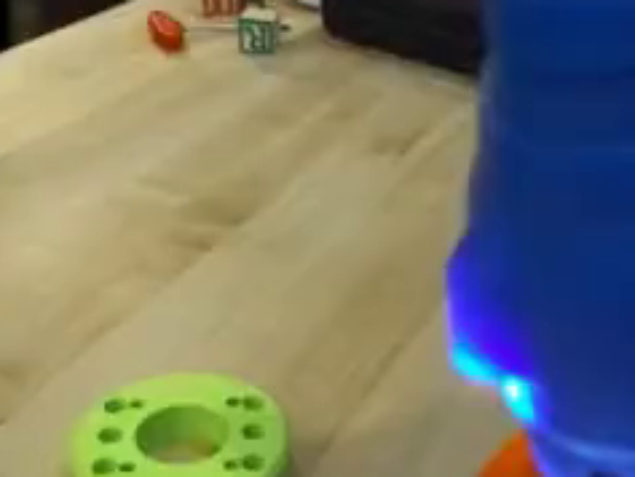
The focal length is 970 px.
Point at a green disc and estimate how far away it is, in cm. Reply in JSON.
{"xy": [180, 448], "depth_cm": 41.5}
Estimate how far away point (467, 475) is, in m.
0.418
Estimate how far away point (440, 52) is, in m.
0.824
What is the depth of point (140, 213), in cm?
59.2
